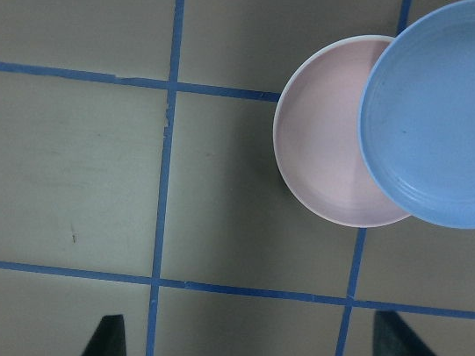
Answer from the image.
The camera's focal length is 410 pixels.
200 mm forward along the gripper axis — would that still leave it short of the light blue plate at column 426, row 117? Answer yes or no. yes
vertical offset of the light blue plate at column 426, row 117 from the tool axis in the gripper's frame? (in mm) up by 90 mm
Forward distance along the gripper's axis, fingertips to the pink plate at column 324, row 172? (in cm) 31.4 cm
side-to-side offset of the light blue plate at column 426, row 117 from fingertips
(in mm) right by 205 mm
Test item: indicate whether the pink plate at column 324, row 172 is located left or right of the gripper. right
